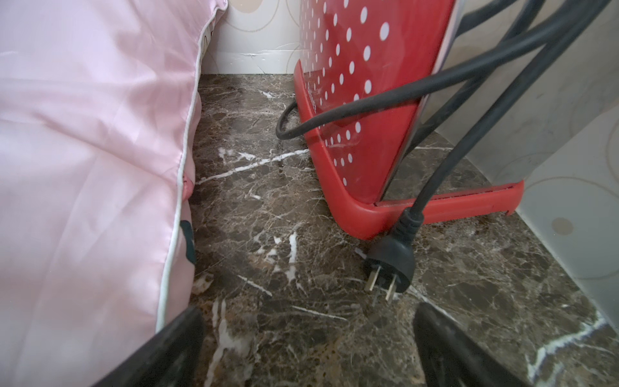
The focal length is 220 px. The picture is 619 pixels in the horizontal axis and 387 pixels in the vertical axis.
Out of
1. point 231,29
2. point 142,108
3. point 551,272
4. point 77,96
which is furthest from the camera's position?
point 231,29

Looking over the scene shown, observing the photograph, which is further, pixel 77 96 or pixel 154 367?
pixel 77 96

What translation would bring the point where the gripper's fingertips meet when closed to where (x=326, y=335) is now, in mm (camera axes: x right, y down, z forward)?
(12, 39, 51)

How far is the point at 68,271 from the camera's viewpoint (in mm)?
88

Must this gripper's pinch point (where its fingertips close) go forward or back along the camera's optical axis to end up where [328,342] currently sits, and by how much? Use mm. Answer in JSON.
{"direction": "forward", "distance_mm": 49}

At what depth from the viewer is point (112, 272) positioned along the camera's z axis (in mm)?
96

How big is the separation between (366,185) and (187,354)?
12.9 centimetres

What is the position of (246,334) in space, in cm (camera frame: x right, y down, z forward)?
(-4.0, 8.7, 14.3)

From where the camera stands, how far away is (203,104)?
0.288 meters

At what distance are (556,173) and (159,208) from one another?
1.245 feet

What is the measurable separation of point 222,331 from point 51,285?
90mm

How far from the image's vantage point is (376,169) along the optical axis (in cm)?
14.0

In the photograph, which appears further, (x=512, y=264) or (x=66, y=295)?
(x=512, y=264)

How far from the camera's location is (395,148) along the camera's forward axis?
0.126 meters

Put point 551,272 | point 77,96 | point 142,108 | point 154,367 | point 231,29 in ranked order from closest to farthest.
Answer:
point 154,367 < point 77,96 < point 142,108 < point 551,272 < point 231,29

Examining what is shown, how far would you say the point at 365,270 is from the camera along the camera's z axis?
0.162 meters

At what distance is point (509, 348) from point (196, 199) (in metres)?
0.265

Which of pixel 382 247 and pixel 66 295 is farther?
pixel 382 247

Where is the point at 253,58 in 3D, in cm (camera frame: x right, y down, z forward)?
(-9.2, -21.2, 36.7)

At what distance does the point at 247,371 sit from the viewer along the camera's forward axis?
0.432 feet

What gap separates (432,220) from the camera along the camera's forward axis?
179 mm

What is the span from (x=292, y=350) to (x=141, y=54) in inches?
8.69

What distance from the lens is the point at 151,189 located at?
126 millimetres

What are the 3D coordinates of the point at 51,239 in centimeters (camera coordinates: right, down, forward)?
(-10.7, 1.8, 9.0)

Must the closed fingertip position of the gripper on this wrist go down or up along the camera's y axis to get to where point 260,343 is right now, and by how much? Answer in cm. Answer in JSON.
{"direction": "down", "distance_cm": 4.1}

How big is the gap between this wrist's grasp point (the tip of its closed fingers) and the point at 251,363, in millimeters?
71

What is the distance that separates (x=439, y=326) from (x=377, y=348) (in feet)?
0.276
